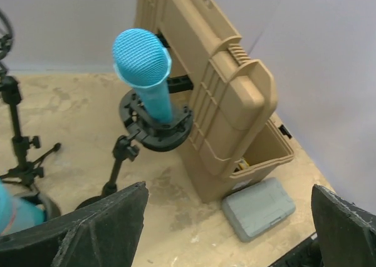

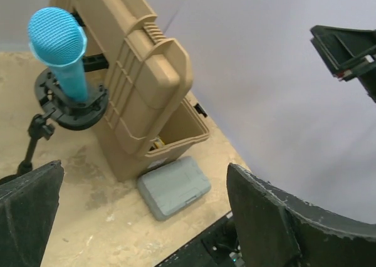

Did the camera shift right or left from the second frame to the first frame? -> left
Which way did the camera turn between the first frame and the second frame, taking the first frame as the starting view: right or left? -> right
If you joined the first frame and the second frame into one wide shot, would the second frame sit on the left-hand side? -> no
